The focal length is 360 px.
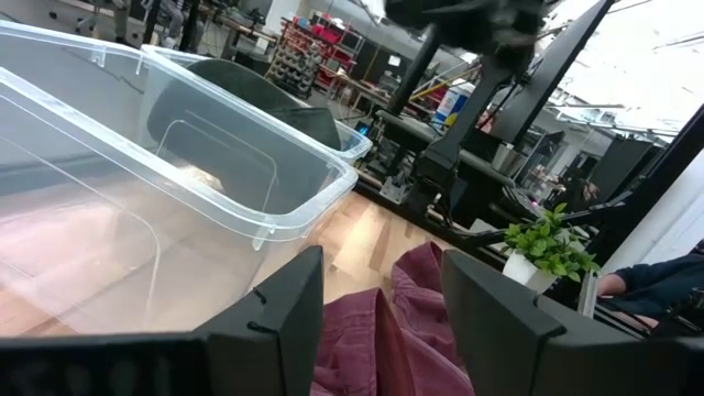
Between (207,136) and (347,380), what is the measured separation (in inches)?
10.34

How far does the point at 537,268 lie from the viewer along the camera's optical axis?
629 mm

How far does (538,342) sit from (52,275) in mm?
319

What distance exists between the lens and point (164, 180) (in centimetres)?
17.9

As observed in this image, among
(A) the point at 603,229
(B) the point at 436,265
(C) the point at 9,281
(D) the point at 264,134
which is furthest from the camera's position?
(A) the point at 603,229

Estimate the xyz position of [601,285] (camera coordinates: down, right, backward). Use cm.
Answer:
(37.8, 110.6, -158.6)

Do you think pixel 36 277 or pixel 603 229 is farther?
pixel 603 229

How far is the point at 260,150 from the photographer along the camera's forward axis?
0.35m

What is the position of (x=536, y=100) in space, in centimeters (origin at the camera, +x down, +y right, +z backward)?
(-28.9, 51.8, -101.3)

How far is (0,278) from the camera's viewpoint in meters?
0.23

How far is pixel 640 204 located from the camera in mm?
659

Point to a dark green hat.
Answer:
[248, 98]

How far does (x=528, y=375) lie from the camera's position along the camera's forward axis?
2.56 inches

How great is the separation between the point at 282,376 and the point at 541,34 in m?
0.42

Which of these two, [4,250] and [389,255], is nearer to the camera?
[4,250]

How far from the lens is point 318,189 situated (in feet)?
1.12

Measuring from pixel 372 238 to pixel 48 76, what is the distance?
1.455ft

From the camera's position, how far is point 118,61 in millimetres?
320
